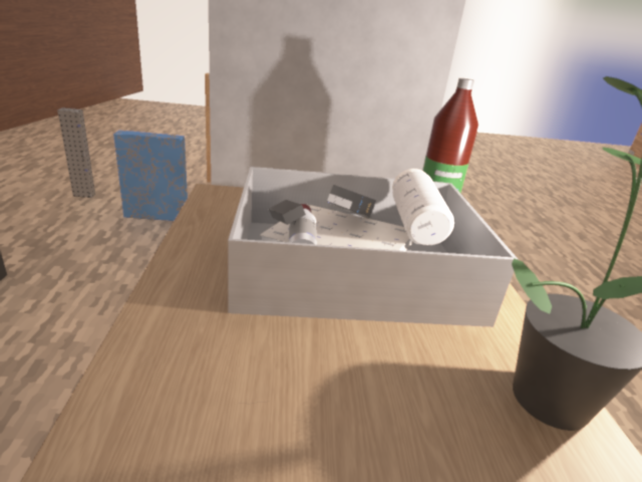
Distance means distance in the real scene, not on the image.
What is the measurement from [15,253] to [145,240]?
55.6 cm

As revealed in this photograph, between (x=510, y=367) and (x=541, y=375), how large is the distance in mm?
107

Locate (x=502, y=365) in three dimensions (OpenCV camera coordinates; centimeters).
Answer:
(24.6, 16.8, 58.9)

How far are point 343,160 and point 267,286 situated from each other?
0.77m

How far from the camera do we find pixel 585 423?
1.628 feet

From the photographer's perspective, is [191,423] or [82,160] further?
[82,160]

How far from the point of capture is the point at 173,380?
508 mm

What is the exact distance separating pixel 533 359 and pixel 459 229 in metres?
0.35

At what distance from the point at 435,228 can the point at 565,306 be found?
222 millimetres

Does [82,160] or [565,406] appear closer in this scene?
[565,406]

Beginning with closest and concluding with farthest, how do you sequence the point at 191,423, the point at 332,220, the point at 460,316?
the point at 191,423
the point at 460,316
the point at 332,220

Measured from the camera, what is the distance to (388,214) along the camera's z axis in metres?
0.89

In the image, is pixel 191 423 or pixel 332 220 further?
pixel 332 220

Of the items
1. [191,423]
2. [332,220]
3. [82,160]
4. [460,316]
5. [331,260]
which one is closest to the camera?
[191,423]

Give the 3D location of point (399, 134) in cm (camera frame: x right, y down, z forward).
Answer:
(23.1, -31.3, 127.1)

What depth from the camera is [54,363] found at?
4.718 feet

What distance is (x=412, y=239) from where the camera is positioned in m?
0.70

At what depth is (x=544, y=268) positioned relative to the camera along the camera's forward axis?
2.37 metres

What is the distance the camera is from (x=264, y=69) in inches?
46.13

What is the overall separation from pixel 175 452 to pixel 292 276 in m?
0.26

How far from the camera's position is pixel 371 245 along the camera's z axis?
2.294 ft

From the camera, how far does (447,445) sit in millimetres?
467

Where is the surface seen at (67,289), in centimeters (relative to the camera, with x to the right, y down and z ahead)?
(-104.4, 20.1, 178.7)
